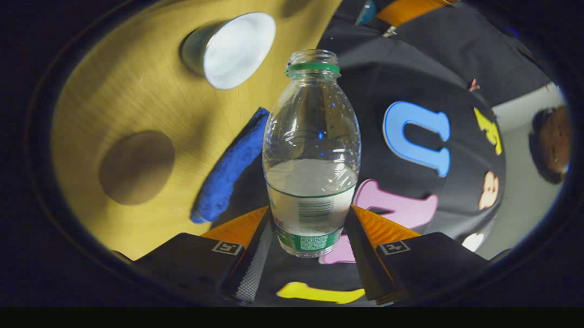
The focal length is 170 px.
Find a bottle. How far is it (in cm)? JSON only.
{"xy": [312, 132], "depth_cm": 9.0}
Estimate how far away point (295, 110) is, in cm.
9.1
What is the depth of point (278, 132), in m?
0.095
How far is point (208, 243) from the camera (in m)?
0.064
